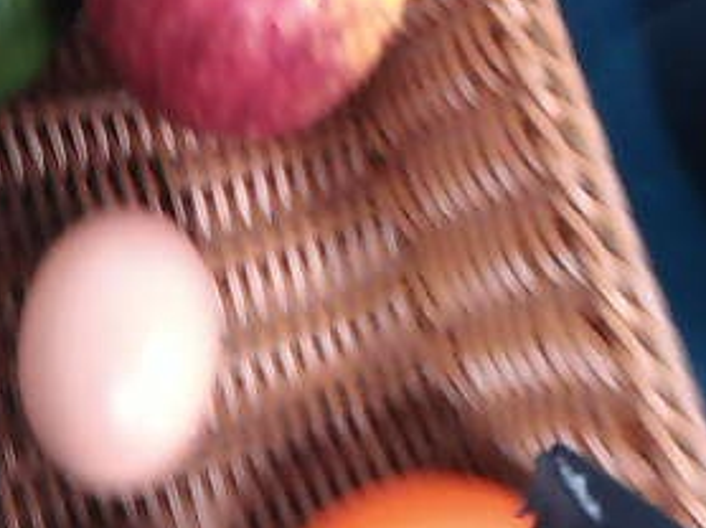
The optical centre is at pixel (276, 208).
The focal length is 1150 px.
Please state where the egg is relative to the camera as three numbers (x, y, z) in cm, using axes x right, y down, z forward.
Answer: -3.3, 2.9, 24.0
